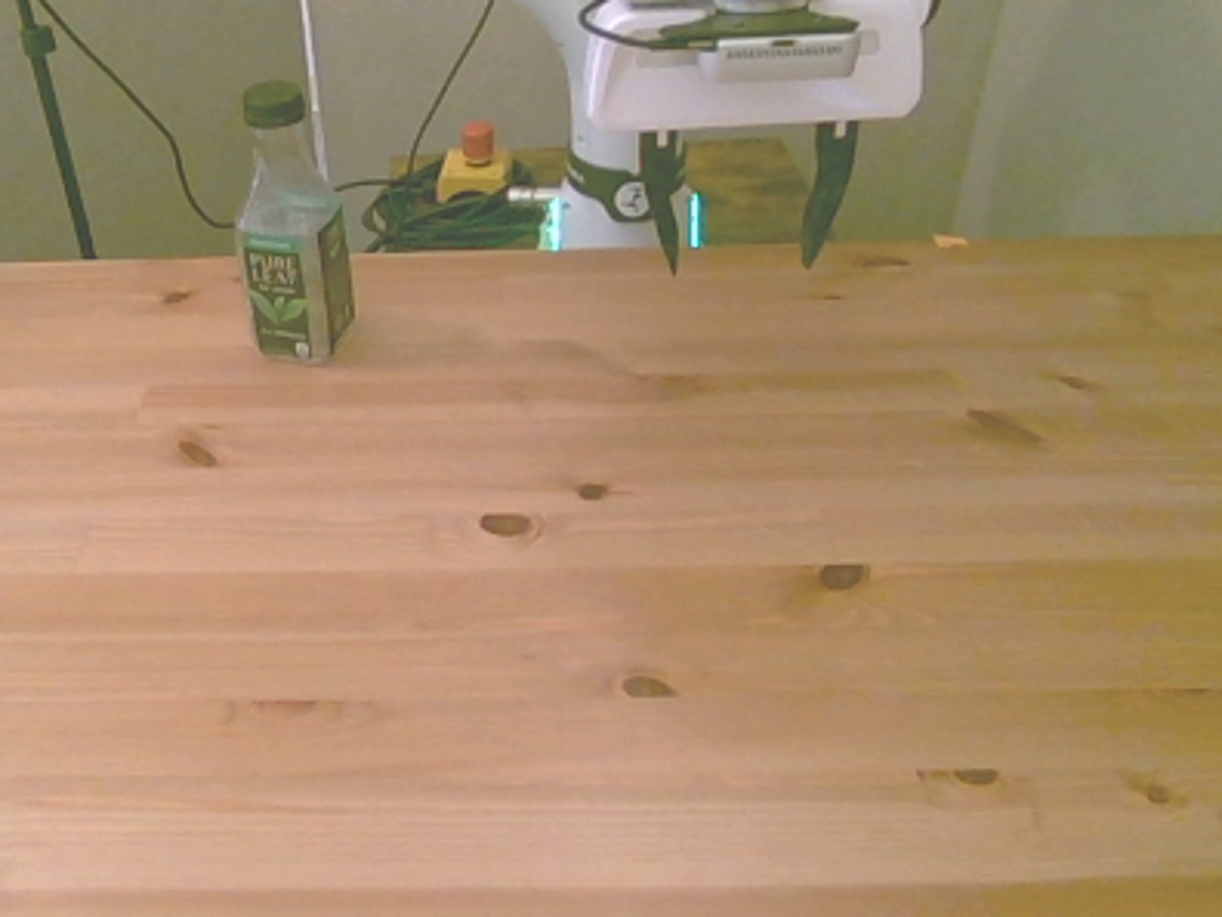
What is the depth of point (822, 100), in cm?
69.9
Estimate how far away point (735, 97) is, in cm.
69.8
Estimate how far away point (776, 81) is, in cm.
69.4
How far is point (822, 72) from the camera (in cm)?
69.2
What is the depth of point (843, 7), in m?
0.675
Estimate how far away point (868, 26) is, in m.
0.682
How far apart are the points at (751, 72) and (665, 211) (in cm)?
9.8
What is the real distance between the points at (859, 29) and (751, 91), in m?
0.068
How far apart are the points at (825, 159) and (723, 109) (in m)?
0.075
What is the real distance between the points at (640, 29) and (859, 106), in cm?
14.1
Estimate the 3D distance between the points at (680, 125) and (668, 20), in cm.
6.6
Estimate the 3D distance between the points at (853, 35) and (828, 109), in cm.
4.4
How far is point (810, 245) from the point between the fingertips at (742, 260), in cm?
4.3
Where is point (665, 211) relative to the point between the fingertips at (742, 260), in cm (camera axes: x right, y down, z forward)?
-5.4, -2.9, -2.7
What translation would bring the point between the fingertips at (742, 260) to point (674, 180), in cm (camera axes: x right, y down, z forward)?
-5.0, -4.7, -3.6
